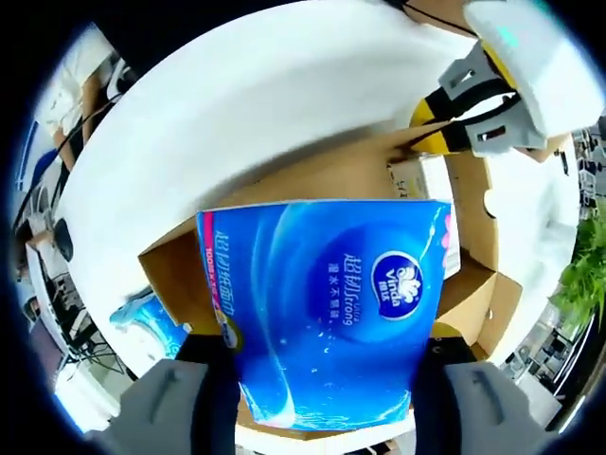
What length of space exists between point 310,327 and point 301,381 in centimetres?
2.8

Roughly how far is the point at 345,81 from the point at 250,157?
13.6cm

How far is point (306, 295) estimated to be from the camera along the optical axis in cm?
6.0

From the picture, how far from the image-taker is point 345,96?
0.180 metres

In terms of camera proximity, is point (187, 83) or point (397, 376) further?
point (187, 83)

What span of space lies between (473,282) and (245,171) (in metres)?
0.260

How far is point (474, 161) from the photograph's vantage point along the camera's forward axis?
129 mm

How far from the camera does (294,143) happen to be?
186mm

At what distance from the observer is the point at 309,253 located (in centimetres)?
6.0

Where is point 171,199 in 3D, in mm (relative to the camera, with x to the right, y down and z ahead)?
(-164, -37, 180)

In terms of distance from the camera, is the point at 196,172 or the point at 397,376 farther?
the point at 196,172

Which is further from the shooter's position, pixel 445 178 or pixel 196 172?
pixel 196 172

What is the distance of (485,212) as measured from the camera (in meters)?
0.139

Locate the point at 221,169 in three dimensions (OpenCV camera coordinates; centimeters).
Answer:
(-9.9, -6.5, 18.2)

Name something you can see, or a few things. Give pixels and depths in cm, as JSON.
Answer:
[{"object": "blue tissue pack", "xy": [327, 313], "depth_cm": 6.0}]

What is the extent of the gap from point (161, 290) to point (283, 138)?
6.99 inches

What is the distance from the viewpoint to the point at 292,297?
0.061m

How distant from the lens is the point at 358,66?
0.172 metres
